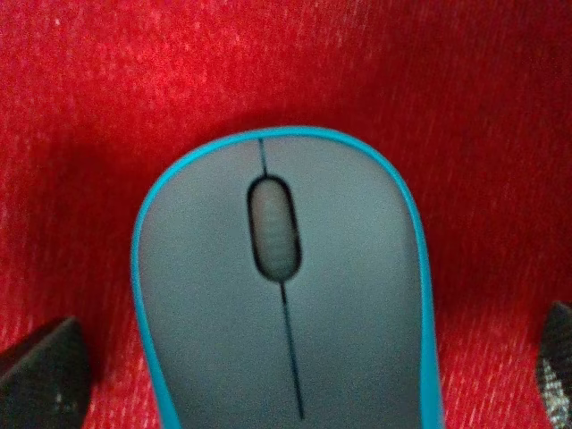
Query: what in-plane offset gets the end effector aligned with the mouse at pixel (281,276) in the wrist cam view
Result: Shift it 0.5 cm to the left and 2.8 cm up.
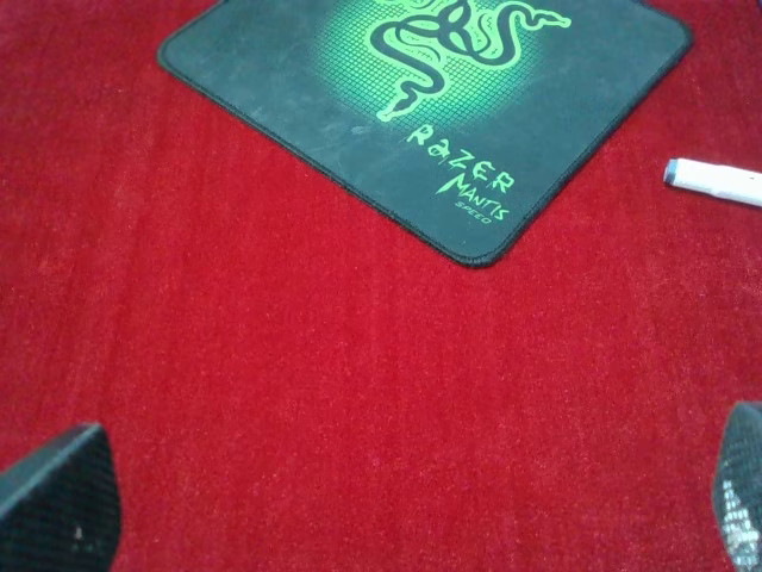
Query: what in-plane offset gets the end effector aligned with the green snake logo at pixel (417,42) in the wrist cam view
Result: Shift it 1.9 cm to the right and 3.8 cm up.
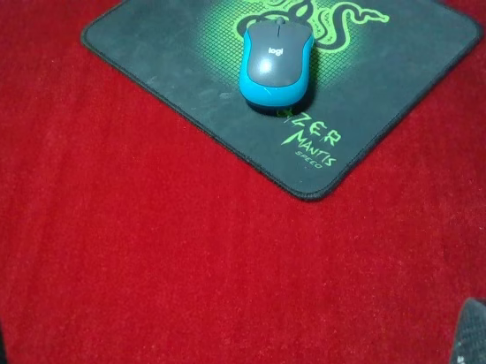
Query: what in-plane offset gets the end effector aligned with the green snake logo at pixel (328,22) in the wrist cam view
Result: Shift it 10.7 cm to the right and 4.5 cm up.
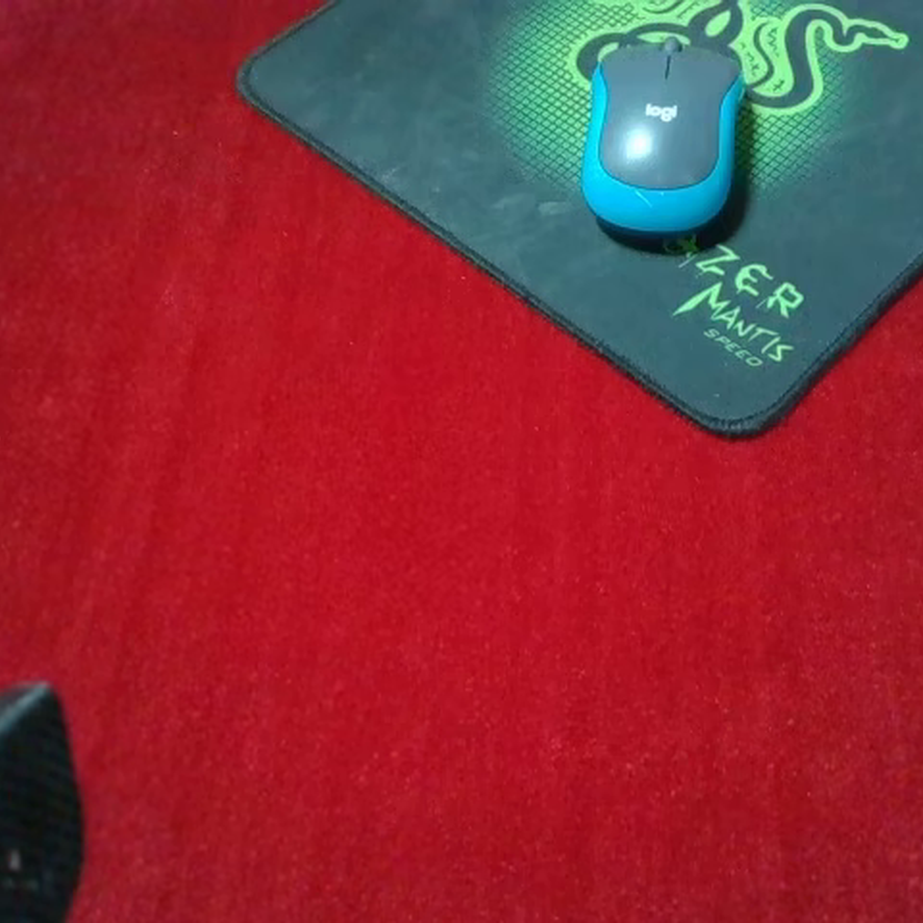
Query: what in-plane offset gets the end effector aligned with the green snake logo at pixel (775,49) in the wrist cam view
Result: Shift it 10.7 cm to the right and 4.5 cm up.
